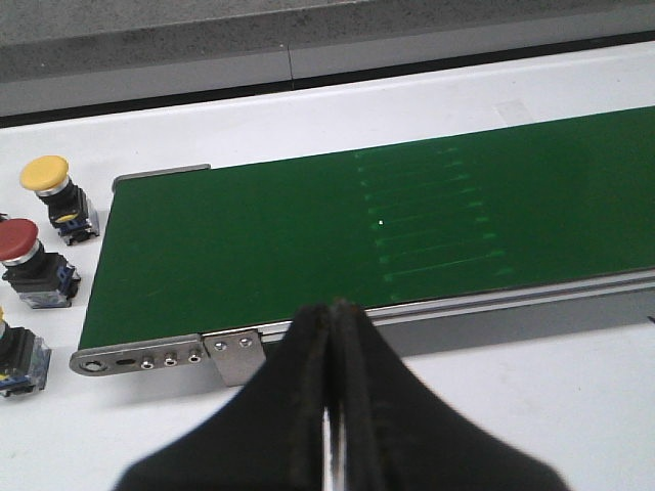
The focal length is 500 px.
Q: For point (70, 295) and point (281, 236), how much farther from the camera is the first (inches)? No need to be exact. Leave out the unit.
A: 2
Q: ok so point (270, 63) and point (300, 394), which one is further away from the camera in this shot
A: point (270, 63)
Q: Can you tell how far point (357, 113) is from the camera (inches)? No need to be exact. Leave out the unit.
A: 22
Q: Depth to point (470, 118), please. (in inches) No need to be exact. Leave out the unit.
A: 21
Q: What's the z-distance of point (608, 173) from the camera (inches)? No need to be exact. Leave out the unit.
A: 14
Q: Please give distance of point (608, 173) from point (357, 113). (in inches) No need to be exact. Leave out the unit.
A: 10
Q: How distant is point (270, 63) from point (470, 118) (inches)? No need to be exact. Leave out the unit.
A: 9
